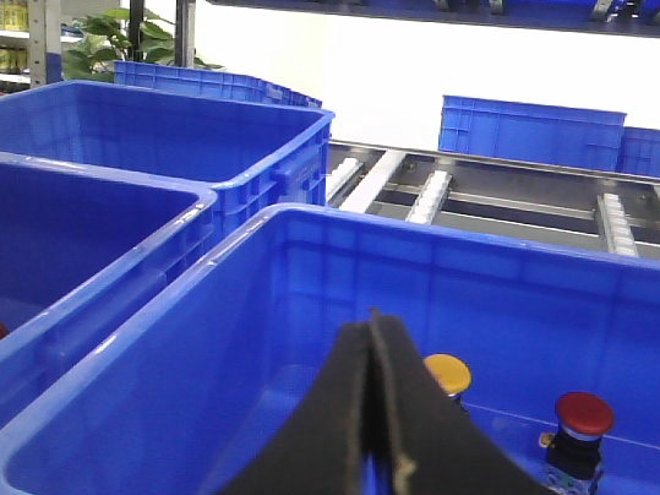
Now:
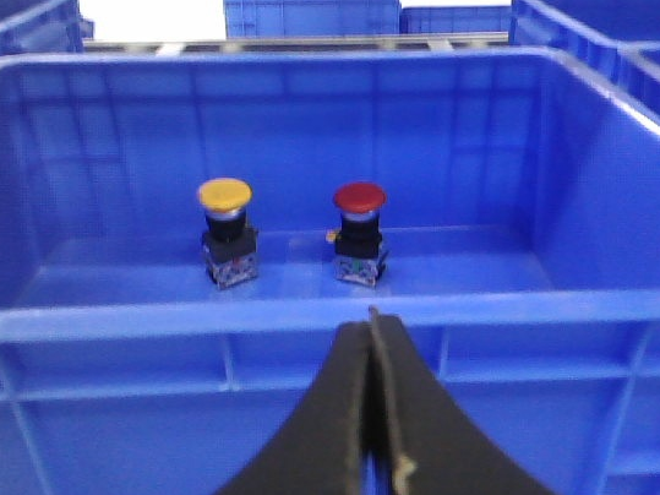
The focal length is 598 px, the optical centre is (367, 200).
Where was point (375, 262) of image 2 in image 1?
[588, 484]
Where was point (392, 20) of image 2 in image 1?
[612, 146]
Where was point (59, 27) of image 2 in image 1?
[314, 149]
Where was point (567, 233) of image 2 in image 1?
out of view
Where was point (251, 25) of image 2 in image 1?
[465, 131]
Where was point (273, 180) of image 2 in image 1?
[489, 355]
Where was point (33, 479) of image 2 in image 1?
out of view
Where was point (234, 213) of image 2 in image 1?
[452, 395]
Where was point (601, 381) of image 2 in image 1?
out of view
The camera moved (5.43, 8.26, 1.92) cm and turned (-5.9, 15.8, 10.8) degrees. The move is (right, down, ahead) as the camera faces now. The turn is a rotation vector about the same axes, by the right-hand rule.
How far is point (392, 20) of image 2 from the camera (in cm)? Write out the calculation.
In image 1: (612, 146)
Lens distortion: small
Without the rotation = (612, 146) rotated by (5.9, -15.8, -10.8) degrees = (419, 61)
Parallax in y = 61 - 20 = 41 px
Pixels from centre = 61 - 200 = -139 px
Depth = (focal length * move down - pixels from centre * move ahead) / parallax = (598 * 8.26 - (-139) * 1.92) / 41 = (4939.48 - (-266.88)) / 41 = 5206.36 / 41 = 127.0 cm
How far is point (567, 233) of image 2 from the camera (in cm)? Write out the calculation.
In image 1: out of view, so can't triangulate
Estimated depth ~ 41.9 cm
